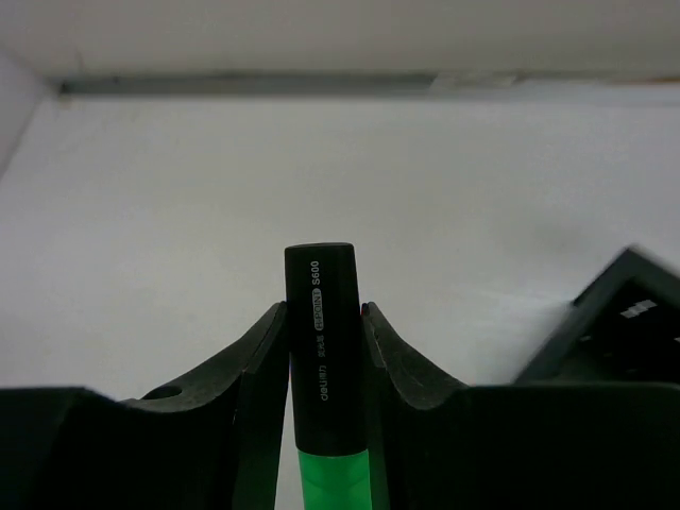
Operator: Compute the norm of the vector from the surface at (634, 78) to the surface at (381, 135). Use m.
Robot: 0.235 m
Operator: How far into the scene is the surface at (381, 135), counting from the camera? Use m.
Robot: 0.429 m
Operator: Tell me which of the surface at (392, 359) and the surface at (64, 47) is more distant from the lens.
Robot: the surface at (64, 47)
Operator: camera distance: the surface at (114, 202) less than the surface at (478, 373)? True or false?
Robot: false
